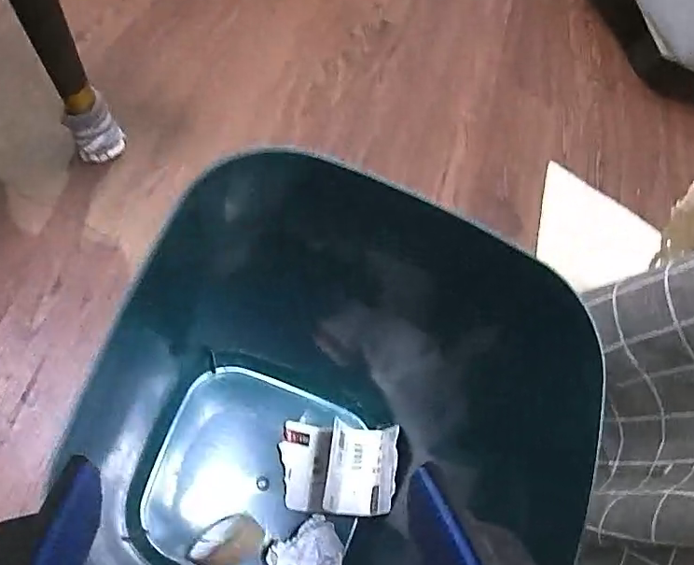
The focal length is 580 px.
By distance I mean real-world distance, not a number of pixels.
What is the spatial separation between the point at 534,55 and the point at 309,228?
73.5 centimetres

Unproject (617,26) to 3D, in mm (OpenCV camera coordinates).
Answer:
(592, -539, 1032)

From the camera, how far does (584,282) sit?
0.682 meters

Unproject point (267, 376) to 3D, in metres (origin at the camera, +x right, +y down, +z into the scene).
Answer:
(-0.070, 0.084, 0.501)

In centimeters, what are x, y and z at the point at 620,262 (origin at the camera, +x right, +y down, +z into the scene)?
(37.6, -3.1, 72.0)

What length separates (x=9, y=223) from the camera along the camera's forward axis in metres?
0.497

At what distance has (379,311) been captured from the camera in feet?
1.232

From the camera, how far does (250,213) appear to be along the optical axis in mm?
298

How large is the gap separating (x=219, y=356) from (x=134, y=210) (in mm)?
180

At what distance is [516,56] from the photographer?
845 millimetres

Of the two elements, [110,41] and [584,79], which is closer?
[110,41]

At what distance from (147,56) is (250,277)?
42.0 centimetres

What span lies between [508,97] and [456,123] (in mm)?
128

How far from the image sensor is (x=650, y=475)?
0.321 meters

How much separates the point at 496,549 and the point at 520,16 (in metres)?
1.014

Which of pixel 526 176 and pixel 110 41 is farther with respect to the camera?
pixel 526 176

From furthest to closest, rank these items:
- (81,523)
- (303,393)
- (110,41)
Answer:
(110,41) → (303,393) → (81,523)

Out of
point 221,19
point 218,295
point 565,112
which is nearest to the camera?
point 218,295

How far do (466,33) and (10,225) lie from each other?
706mm

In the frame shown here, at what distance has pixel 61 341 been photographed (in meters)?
0.467

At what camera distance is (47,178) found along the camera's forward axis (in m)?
0.529

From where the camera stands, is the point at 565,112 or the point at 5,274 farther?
the point at 565,112

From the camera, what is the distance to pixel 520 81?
0.816m
